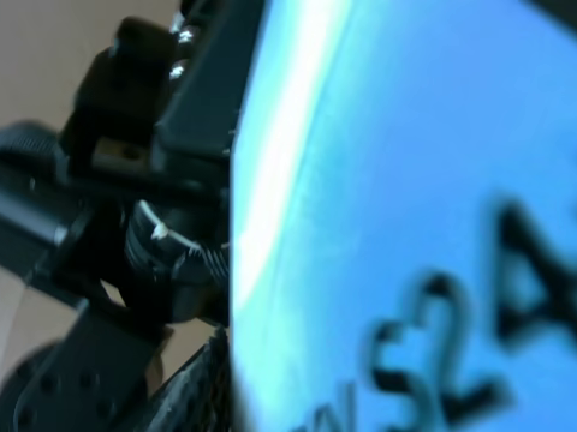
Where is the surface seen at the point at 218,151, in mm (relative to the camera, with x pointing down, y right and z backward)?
(-19, -20, -115)

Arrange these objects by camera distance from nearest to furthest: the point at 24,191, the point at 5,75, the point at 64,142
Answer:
the point at 64,142
the point at 24,191
the point at 5,75

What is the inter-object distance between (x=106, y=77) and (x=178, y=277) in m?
0.084

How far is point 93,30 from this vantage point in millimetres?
436

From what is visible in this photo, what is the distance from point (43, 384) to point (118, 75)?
0.123 meters

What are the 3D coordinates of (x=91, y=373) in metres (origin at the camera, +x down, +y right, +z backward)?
(0.065, -0.080, -0.166)

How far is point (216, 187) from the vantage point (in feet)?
0.420

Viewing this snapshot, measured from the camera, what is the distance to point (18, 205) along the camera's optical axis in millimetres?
182

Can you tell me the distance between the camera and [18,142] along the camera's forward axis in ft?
0.621

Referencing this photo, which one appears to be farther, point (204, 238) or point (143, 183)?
point (204, 238)

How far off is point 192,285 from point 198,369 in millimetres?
106

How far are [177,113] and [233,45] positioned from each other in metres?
0.024

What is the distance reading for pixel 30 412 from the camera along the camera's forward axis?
159mm

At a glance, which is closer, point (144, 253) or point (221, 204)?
point (221, 204)

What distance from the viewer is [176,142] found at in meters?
0.112

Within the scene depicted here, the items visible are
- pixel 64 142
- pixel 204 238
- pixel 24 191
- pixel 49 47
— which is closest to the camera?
pixel 64 142

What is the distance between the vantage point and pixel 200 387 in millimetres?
73

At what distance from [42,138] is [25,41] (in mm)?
342

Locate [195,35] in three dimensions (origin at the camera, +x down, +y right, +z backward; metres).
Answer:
(-0.059, -0.030, -0.129)

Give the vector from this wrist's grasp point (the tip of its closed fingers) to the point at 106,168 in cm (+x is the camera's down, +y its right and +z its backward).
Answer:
(-4.9, -6.4, -3.2)

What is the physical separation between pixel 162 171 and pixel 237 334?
59 millimetres

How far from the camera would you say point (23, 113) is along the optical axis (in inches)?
20.79

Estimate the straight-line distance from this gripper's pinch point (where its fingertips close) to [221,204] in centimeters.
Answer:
6.3

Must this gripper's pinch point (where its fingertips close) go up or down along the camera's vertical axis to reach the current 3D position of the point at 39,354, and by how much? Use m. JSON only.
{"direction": "down", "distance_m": 0.022}

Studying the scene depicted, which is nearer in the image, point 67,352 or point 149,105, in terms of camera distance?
point 149,105

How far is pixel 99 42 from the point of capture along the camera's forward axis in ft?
1.464
